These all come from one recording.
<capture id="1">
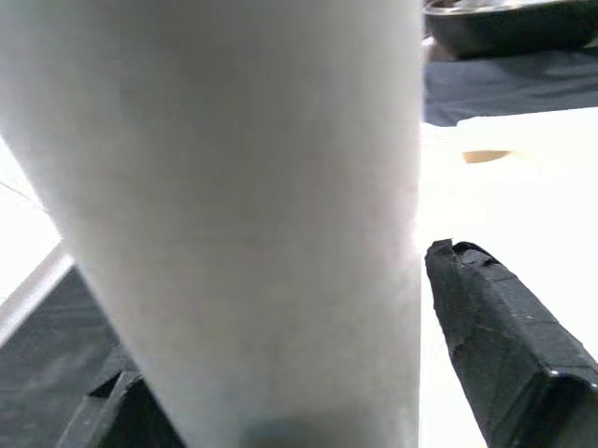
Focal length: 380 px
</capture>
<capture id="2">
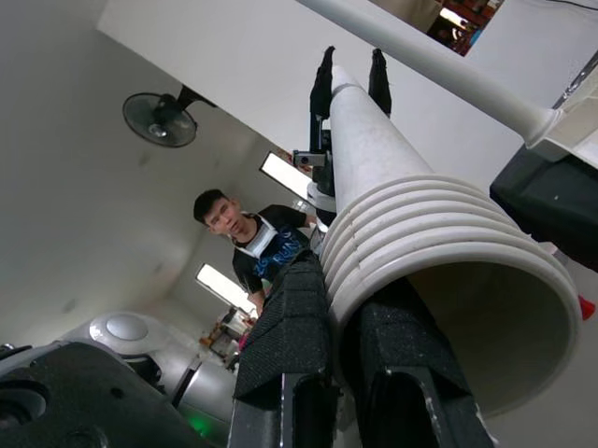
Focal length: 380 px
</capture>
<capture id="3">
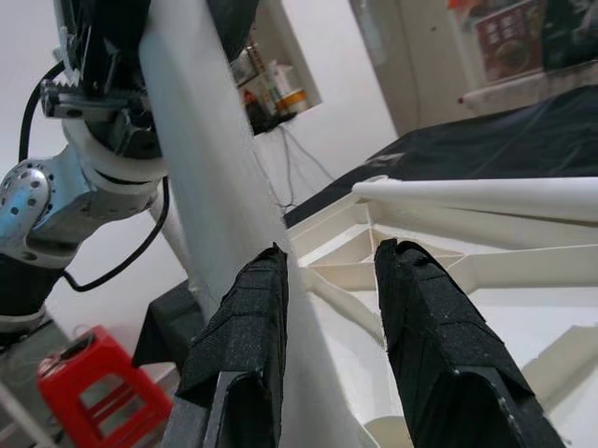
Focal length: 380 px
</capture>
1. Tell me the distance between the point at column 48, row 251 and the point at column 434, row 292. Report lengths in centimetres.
27.2 centimeters
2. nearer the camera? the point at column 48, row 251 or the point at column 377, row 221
the point at column 48, row 251
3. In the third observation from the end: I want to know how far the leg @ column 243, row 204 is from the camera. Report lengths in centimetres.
4.8 centimeters
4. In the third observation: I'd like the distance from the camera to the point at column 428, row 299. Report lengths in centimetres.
7.0 centimeters
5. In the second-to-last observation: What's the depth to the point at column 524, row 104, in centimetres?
46.7 centimeters
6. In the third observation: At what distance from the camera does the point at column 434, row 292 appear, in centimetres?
7.2 centimeters
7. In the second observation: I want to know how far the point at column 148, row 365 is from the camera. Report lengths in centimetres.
29.8 centimeters
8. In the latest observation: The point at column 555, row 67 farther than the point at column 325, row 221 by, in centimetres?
34.3 centimeters
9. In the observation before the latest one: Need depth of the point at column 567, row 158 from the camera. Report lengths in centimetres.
45.7 centimeters
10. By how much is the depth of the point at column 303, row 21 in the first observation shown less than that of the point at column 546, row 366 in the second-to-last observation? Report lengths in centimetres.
3.4 centimeters
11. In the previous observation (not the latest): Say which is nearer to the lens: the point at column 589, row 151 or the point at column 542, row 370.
the point at column 542, row 370
